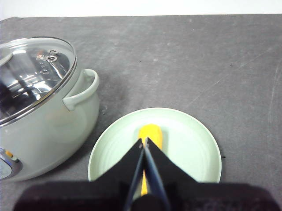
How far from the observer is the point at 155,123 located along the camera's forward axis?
1.212 ft

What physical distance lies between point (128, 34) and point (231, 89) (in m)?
0.391

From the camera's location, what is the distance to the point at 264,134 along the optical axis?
0.331 m

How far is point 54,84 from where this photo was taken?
41.3cm

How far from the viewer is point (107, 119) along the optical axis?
1.341 ft

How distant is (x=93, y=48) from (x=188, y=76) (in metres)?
0.329

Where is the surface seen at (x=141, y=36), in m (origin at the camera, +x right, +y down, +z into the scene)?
(-0.009, -0.219, 0.636)

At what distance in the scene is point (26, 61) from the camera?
0.383 meters

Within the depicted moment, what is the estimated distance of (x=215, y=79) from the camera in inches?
17.44

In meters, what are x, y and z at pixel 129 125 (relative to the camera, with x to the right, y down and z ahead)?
(-0.028, 0.038, 0.369)

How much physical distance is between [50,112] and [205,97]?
0.959 ft

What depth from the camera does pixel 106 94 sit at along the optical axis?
46.1 cm

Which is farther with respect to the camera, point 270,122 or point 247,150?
point 270,122

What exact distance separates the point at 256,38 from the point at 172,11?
1.001ft

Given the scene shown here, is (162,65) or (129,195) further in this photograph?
(162,65)

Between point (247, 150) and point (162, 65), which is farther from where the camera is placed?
point (162, 65)

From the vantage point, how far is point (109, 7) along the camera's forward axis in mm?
770
